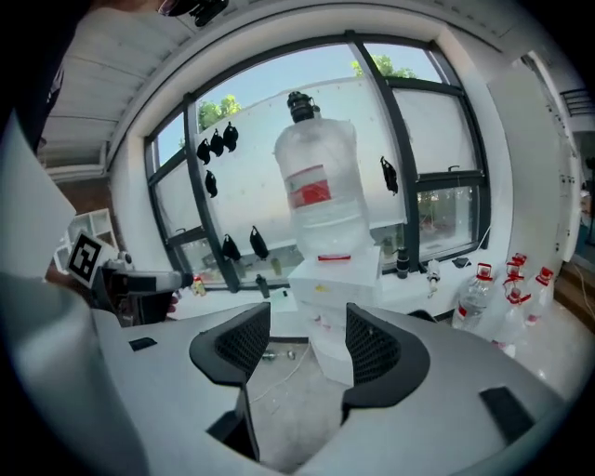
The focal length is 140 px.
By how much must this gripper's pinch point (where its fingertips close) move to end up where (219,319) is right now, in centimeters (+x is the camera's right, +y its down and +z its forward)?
(-3.5, -1.2, -4.8)

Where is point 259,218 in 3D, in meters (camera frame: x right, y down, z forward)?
(-0.365, -0.154, 1.140)

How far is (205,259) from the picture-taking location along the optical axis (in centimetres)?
136.9

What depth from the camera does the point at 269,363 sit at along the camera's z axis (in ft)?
2.809

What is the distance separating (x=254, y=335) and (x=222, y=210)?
134.0cm

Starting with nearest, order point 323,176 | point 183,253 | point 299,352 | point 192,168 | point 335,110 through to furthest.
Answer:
point 323,176, point 335,110, point 299,352, point 192,168, point 183,253

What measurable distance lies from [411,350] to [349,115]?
1.235m

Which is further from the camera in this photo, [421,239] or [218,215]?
[218,215]

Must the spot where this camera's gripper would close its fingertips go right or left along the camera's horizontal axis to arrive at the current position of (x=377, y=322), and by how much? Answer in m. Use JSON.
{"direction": "right", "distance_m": 0.048}

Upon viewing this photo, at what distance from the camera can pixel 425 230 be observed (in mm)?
926

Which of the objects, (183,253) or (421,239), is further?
(183,253)

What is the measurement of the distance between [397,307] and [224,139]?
1845 millimetres

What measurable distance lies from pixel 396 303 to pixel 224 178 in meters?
1.634

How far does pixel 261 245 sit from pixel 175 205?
43.87 inches

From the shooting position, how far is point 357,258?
0.426 meters

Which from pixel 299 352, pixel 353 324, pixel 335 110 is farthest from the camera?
pixel 299 352

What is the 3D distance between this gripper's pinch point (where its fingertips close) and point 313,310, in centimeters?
45.1

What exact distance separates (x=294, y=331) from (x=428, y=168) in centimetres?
159.7

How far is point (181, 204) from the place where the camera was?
1174 mm

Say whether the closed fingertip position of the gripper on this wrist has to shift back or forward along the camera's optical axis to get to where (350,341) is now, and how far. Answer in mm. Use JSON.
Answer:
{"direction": "back", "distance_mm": 22}

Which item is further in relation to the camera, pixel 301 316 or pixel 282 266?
pixel 282 266

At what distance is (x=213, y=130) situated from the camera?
0.960m

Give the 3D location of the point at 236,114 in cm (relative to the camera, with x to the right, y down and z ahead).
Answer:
(-57.2, -104.9, 90.7)

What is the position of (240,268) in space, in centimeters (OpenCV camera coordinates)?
(-63.5, 31.1, 132.7)

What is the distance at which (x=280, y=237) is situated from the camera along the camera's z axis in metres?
1.158

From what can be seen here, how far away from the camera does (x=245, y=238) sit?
3.979 ft

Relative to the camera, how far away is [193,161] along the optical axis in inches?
39.55
